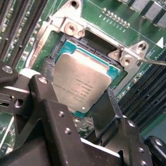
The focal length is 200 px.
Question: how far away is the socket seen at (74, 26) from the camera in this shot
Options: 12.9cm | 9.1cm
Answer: 12.9cm

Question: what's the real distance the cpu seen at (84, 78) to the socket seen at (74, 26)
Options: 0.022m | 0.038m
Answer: 0.038m

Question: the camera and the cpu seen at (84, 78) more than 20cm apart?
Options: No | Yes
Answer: No

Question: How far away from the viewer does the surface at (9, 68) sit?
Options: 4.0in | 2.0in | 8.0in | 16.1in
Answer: 4.0in

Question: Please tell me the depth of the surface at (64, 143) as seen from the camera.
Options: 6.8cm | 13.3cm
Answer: 6.8cm

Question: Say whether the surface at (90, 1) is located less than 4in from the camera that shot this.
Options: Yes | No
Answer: No

